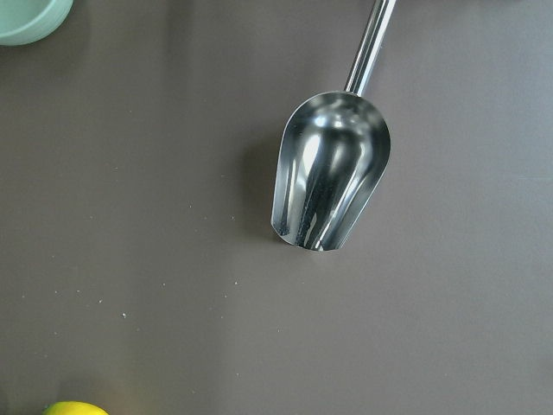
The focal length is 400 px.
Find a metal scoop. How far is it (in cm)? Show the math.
Position in the image: (334, 146)
Edges: (292, 114), (388, 131)
Apparent span = √((388 - 292)² + (131 - 114)²) = 97 px
True span ≈ 8.5 cm
Distance = focal length × true span / apparent span = 400 × 8.5 / 97 = 35.1 cm
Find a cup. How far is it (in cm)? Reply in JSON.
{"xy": [39, 23], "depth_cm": 35.2}
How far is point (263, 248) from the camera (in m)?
0.388
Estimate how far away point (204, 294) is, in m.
0.387
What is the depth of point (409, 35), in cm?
39.7
